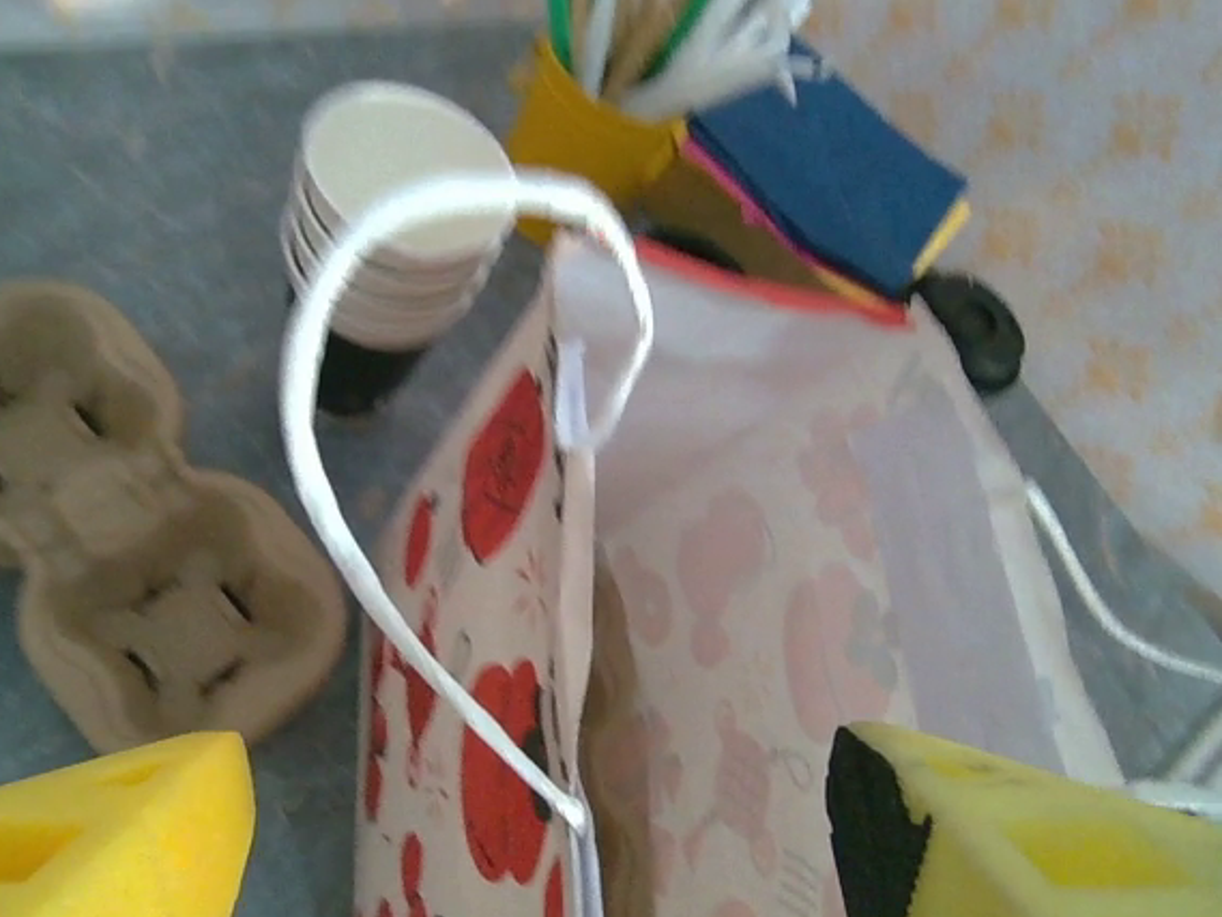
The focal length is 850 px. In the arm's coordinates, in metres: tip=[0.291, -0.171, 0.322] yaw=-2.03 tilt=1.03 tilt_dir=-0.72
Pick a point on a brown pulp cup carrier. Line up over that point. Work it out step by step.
Brown pulp cup carrier: at (16, 413)
Spot straight below the gripper: (247, 893)
Offset right in the picture ≈ -0.131 m
Offset up in the picture ≈ 0.185 m
Picture right, in the arm's axes = (cos(yaw), sin(yaw)) = (cos(-2.03), sin(-2.03)) = (-0.443, -0.896)
Picture up, in the arm's axes = (-sin(yaw), cos(yaw)) = (0.896, -0.443)
Move = offset right × picture right + offset up × picture up = -0.131 × (-0.443, -0.896) + 0.185 × (0.896, -0.443) = (0.224, 0.035) m
New position = tip + move = (0.291, -0.171) + (0.224, 0.035) = (0.515, -0.136) m
Length of the move = √(0.224² + 0.035²) = 0.227 m
Lined up to begin with (within 0.02 m)? 0.227 ≥ 0.02, so no
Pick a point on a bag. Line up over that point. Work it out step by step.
Bag: at (815, 542)
Spot straight below the gripper: (247, 893)
Offset right in the picture ≈ 0.153 m
Offset up in the picture ≈ 0.102 m
Picture right, in the arm's axes = (cos(yaw), sin(yaw)) = (cos(-2.03), sin(-2.03)) = (-0.443, -0.896)
Picture up, in the arm's axes = (-sin(yaw), cos(yaw)) = (0.896, -0.443)
Move = offset right × picture right + offset up × picture up = 0.153 × (-0.443, -0.896) + 0.102 × (0.896, -0.443) = (0.024, -0.182) m
New position = tip + move = (0.291, -0.171) + (0.024, -0.182) = (0.315, -0.353) m
Length of the move = √(0.024² + (-0.182)²) = 0.184 m
Lined up to begin with (within 0.02 m)? 0.184 ≥ 0.02, so no
